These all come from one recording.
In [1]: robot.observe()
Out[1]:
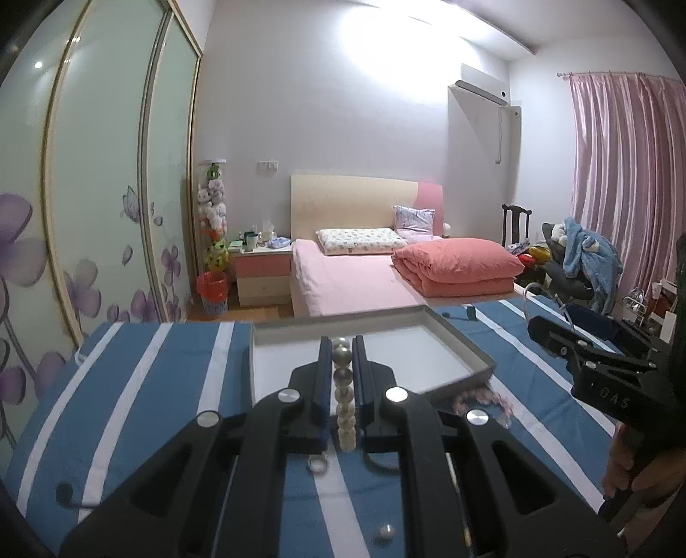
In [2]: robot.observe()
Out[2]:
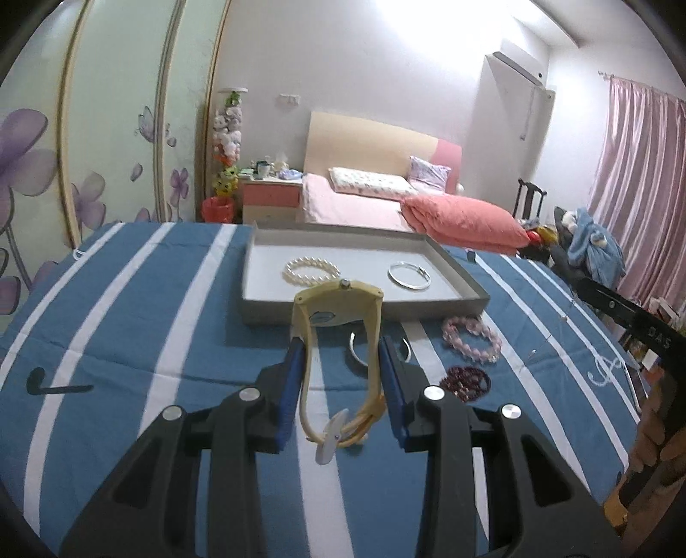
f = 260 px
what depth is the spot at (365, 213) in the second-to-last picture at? The camera is separated from the spot at (365, 213) in the second-to-last picture by 2.27 m.
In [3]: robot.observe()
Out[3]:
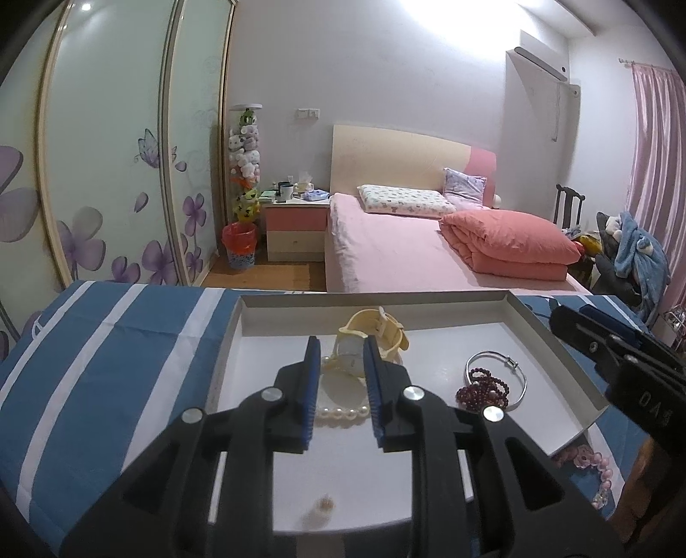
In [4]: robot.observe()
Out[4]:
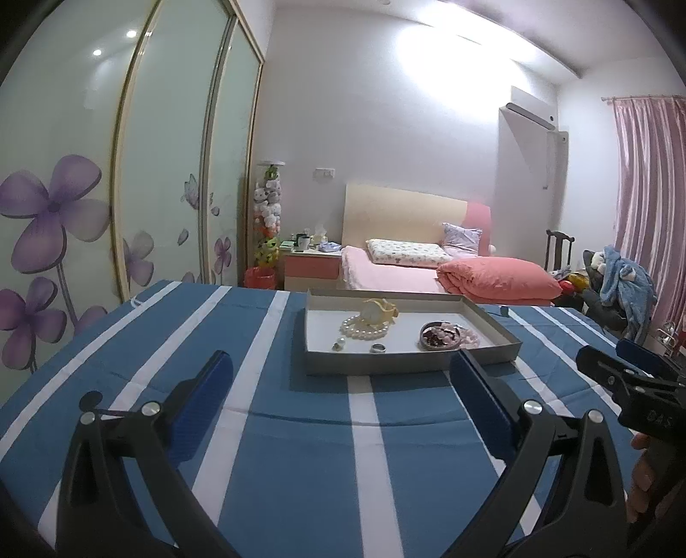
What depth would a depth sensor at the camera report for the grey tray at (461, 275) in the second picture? In camera coordinates, the grey tray at (461, 275) in the second picture has a depth of 0.40 m.
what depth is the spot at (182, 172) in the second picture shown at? The estimated depth of the spot at (182, 172) in the second picture shown from the camera is 1.49 m.
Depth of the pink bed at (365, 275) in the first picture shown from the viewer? The distance from the camera to the pink bed at (365, 275) in the first picture shown is 1.57 m.
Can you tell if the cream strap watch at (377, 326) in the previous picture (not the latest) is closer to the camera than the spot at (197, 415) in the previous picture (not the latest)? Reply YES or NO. NO.
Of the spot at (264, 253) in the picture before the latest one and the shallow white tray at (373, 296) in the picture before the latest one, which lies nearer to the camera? Of the spot at (264, 253) in the picture before the latest one and the shallow white tray at (373, 296) in the picture before the latest one, nearest the camera position is the shallow white tray at (373, 296) in the picture before the latest one.
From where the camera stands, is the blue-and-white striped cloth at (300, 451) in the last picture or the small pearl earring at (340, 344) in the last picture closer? Of the blue-and-white striped cloth at (300, 451) in the last picture and the small pearl earring at (340, 344) in the last picture, the lower depth value goes to the blue-and-white striped cloth.
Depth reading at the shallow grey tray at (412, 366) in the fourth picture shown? The distance between the lens and the shallow grey tray at (412, 366) in the fourth picture shown is 0.31 m.
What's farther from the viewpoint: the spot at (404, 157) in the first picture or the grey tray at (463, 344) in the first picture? Ranking the spot at (404, 157) in the first picture and the grey tray at (463, 344) in the first picture by depth, the farther comes out as the spot at (404, 157) in the first picture.
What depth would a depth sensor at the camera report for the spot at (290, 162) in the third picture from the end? The photo places the spot at (290, 162) in the third picture from the end at a depth of 2.08 m.
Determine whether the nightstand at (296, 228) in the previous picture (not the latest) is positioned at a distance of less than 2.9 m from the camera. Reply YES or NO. YES.
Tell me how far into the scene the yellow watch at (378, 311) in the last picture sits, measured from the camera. The distance from the camera to the yellow watch at (378, 311) in the last picture is 0.42 m.
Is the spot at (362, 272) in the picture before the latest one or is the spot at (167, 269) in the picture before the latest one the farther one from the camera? Of the spot at (362, 272) in the picture before the latest one and the spot at (167, 269) in the picture before the latest one, the one sitting further away is the spot at (167, 269) in the picture before the latest one.
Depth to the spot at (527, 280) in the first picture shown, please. The depth at the spot at (527, 280) in the first picture shown is 2.01 m.
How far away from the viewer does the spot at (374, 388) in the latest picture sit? Measured from the camera, the spot at (374, 388) in the latest picture is 0.28 m away.
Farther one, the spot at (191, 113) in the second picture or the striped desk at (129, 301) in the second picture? In terms of distance to the camera, between the spot at (191, 113) in the second picture and the striped desk at (129, 301) in the second picture the larger belongs to the spot at (191, 113) in the second picture.
